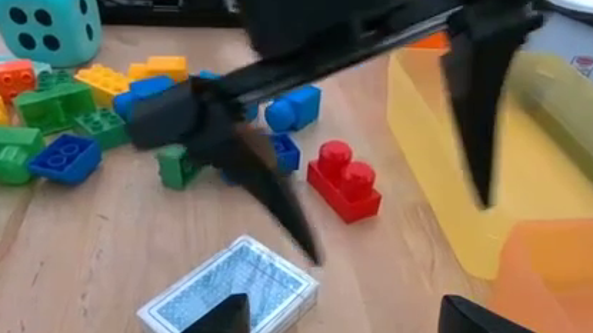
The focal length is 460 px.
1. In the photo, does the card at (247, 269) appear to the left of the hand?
yes
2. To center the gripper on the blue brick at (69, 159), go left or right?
I'm going with left.
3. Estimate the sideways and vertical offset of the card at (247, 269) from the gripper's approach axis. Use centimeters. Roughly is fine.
Move 5 centimeters left and 7 centimeters down.
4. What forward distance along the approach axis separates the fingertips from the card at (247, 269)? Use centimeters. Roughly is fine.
About 18 centimeters.
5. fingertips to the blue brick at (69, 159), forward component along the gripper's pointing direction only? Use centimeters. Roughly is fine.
26 centimeters forward.
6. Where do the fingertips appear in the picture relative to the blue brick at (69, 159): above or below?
The fingertips appear below the blue brick at (69, 159) in the picture.
